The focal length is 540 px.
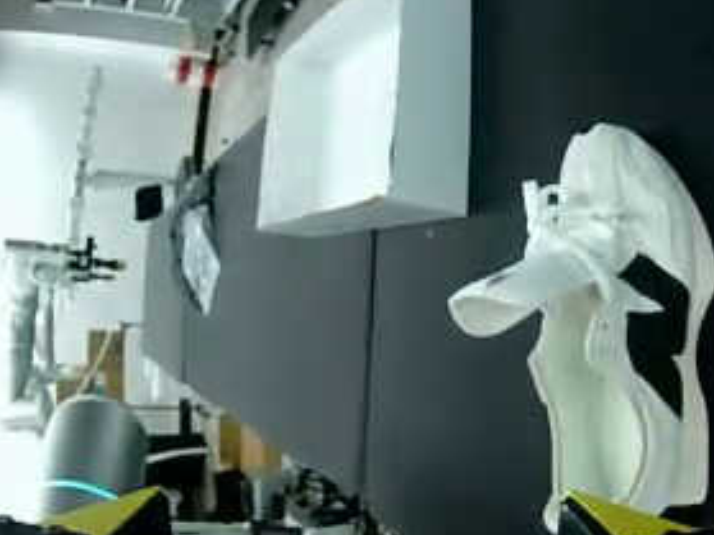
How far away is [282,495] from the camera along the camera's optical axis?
2.31 m

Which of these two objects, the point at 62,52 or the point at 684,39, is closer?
the point at 684,39

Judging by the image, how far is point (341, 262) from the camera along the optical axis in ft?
2.62

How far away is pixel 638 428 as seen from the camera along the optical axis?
0.30m

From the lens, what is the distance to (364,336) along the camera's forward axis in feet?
2.38

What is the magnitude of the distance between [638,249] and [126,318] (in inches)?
170.19

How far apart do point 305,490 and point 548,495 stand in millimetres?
2016

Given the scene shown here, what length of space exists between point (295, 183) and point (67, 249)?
1.09 metres

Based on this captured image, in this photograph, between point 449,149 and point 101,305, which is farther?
point 101,305

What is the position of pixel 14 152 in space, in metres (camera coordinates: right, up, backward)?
(-2.927, 1.039, -3.908)

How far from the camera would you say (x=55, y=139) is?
4.09 metres

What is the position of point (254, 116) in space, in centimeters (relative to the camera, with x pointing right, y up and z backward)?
(-72.2, 107.3, -369.1)

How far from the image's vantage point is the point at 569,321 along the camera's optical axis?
330mm

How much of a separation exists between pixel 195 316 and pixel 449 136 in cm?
124.6

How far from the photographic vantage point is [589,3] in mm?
423

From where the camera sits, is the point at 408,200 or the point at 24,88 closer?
the point at 408,200

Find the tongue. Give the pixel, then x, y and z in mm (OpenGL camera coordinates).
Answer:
(528, 287), at (95, -11, -291)

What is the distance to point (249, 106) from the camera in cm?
383.4
